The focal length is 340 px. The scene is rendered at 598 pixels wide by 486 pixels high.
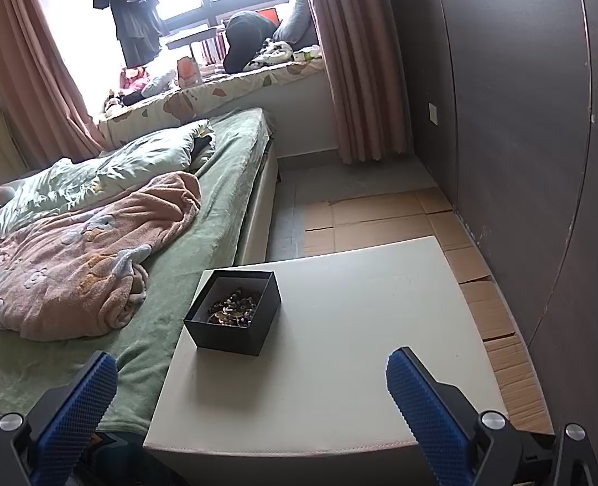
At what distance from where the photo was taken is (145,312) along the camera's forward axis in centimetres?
58.2

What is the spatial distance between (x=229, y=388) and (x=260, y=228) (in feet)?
2.795

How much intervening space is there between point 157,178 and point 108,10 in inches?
90.93

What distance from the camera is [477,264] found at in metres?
1.125

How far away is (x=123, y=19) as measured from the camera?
5.643 ft

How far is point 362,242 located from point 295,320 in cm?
92.5

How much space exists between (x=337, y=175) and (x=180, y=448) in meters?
1.743

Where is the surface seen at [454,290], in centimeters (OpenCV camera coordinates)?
(23.9, 6.9, 47.8)

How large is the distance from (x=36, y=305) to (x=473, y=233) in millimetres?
1425

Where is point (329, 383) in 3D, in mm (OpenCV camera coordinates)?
(43, 176, 403)

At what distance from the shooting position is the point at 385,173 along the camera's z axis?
184.8 cm

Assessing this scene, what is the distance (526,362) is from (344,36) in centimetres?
161.5

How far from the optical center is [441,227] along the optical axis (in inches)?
53.33

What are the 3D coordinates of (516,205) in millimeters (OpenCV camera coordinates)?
(636, -110, 834)

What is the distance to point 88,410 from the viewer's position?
81mm

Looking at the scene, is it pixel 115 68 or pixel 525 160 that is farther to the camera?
pixel 115 68

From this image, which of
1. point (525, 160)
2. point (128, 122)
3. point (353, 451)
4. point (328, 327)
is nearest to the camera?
point (353, 451)

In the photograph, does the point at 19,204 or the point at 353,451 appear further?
the point at 19,204

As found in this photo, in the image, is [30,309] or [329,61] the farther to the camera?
[329,61]

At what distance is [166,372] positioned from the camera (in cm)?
46.7

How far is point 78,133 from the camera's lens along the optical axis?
6.000 ft

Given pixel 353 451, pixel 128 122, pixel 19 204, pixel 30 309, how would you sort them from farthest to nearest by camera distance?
pixel 128 122 > pixel 19 204 > pixel 30 309 > pixel 353 451

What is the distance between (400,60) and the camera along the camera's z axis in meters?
1.644
